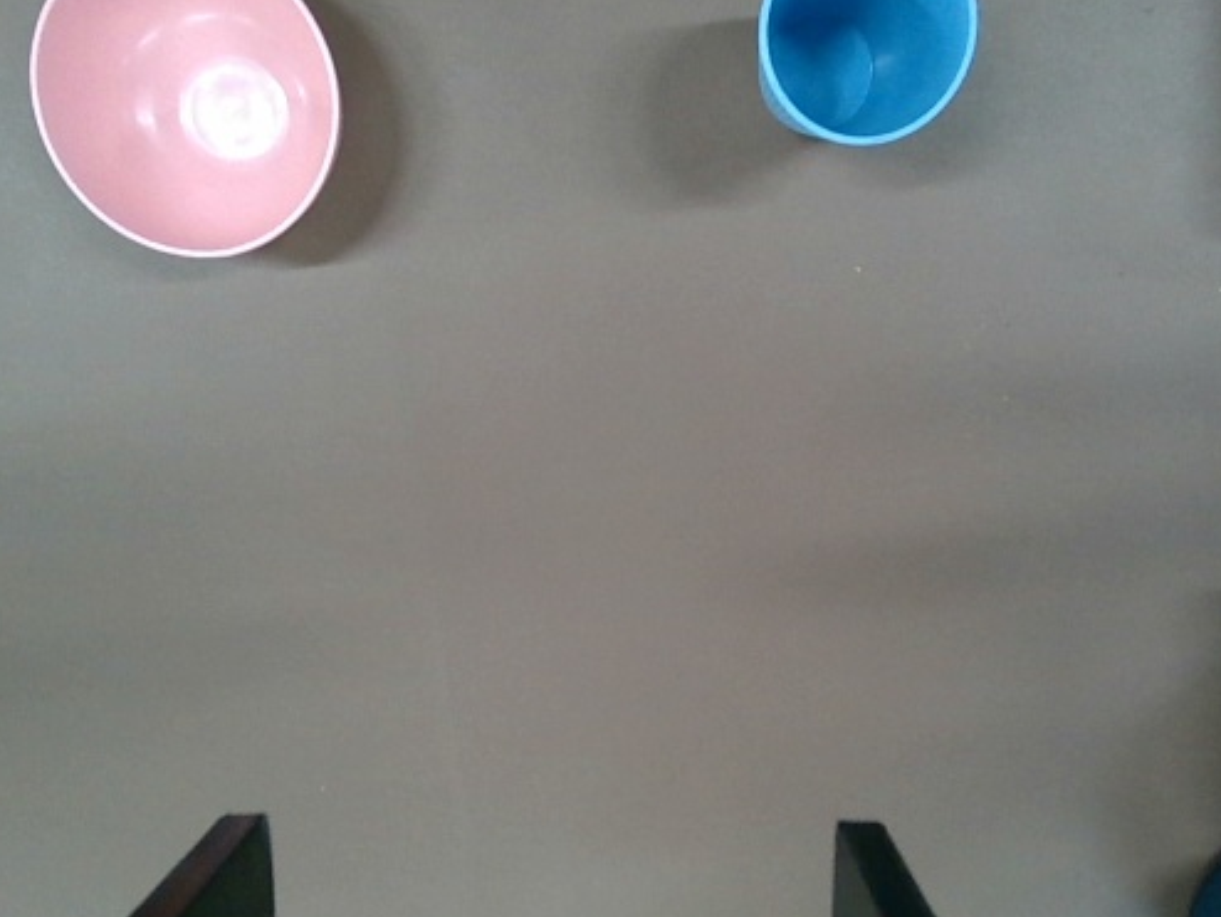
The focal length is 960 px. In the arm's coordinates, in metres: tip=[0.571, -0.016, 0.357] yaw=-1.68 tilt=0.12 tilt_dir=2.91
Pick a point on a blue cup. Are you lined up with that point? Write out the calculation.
Blue cup: pixel (871, 1)
Where the gripper would land: (609, 446)
Error right in the image ≈ 0.121 m
Error up in the image ≈ 0.210 m
Image right, in the arm's axes = (cos(yaw), sin(yaw)) = (cos(-1.68), sin(-1.68)) = (-0.109, -0.994)
Image up, in the arm's axes = (-sin(yaw), cos(yaw)) = (0.994, -0.109)
Move = error right × image right + error up × image up = 0.121 × (-0.109, -0.994) + 0.210 × (0.994, -0.109) = (0.196, -0.143) m
New position = tip + move = (0.571, -0.016) + (0.196, -0.143) = (0.767, -0.159) m
Distance to move = √(0.196² + (-0.143)²) = 0.243 m
Lined up (within 0.02 m)? 0.243 ≥ 0.02, so no
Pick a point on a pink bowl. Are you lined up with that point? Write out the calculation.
Pink bowl: pixel (184, 70)
Where the gripper would land: (609, 446)
Error right in the image ≈ -0.200 m
Error up in the image ≈ 0.187 m
Image right, in the arm's axes = (cos(yaw), sin(yaw)) = (cos(-1.68), sin(-1.68)) = (-0.109, -0.994)
Image up, in the arm's axes = (-sin(yaw), cos(yaw)) = (0.994, -0.109)
Move = error right × image right + error up × image up = -0.200 × (-0.109, -0.994) + 0.187 × (0.994, -0.109) = (0.208, 0.178) m
New position = tip + move = (0.571, -0.016) + (0.208, 0.178) = (0.779, 0.162) m
Distance to move = √(0.208² + 0.178²) = 0.274 m
Lined up (within 0.02 m)? 0.274 ≥ 0.02, so no
